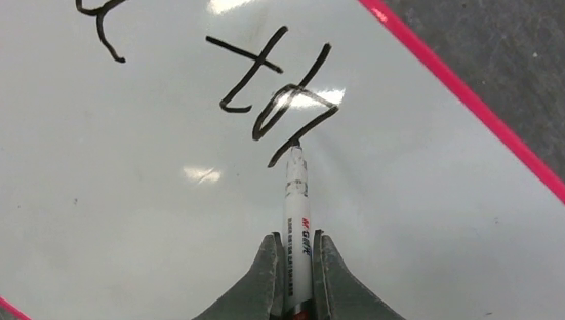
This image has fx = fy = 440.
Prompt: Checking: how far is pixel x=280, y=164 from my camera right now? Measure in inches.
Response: 8.4

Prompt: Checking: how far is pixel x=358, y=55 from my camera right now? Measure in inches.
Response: 7.3

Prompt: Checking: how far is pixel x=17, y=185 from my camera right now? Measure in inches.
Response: 10.2

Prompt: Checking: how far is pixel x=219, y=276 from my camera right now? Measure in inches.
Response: 9.8

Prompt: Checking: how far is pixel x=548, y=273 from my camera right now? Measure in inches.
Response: 7.8

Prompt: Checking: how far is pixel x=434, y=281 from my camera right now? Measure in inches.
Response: 8.4

